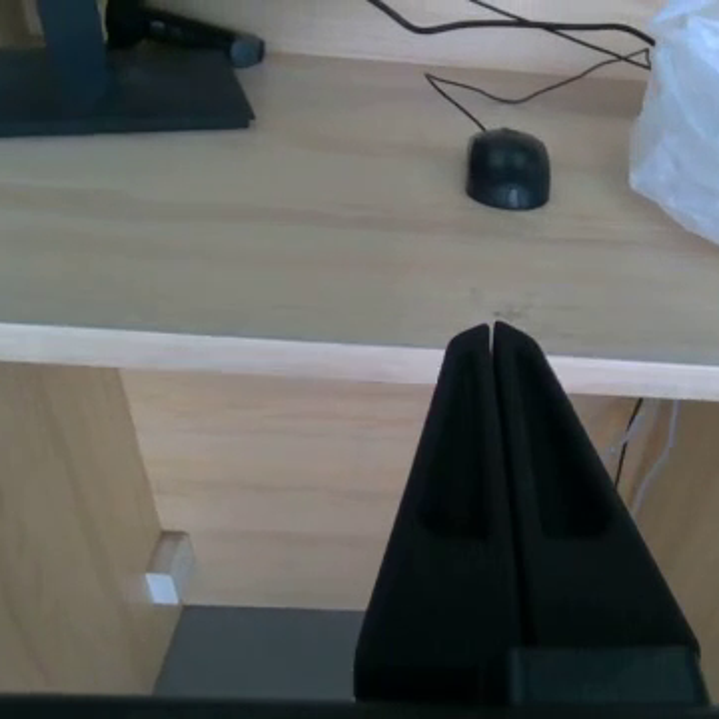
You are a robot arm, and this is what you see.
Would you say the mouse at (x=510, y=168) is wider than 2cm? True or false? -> True
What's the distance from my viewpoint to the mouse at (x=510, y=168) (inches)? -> 15.0in
